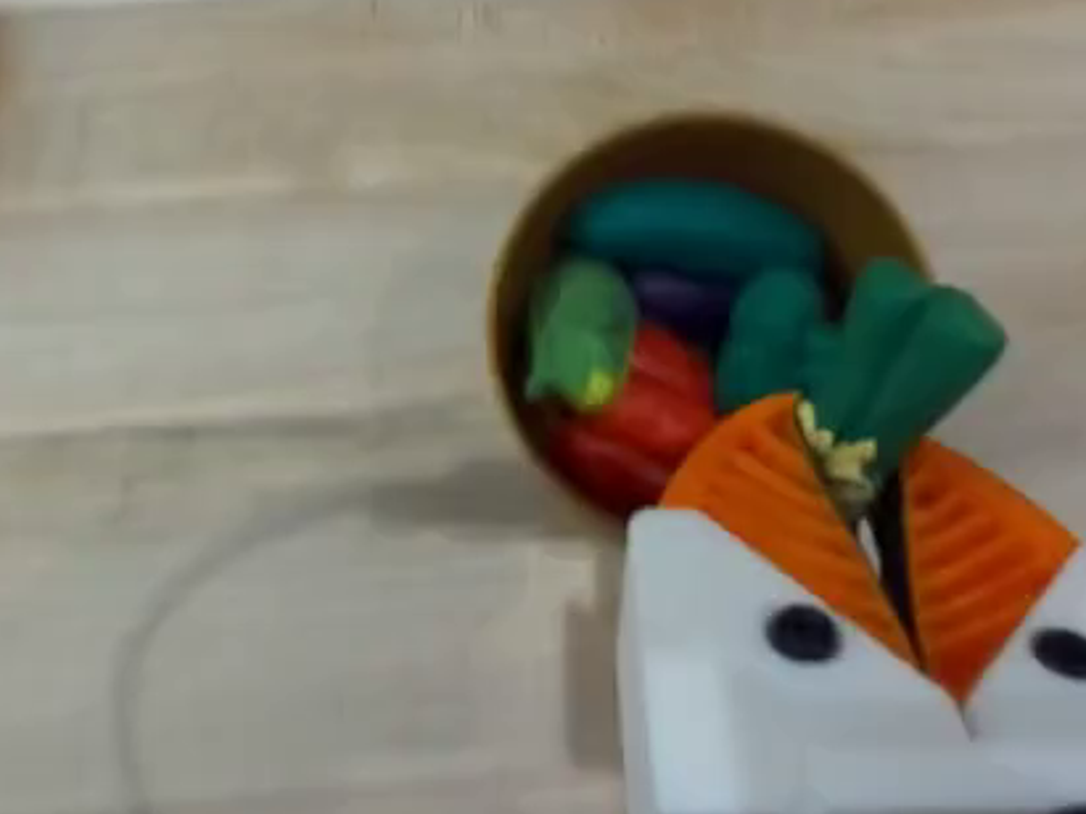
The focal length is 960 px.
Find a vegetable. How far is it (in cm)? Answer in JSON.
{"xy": [693, 225], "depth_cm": 31.7}
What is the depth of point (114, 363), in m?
0.387
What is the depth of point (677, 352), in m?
0.335
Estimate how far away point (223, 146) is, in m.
0.407
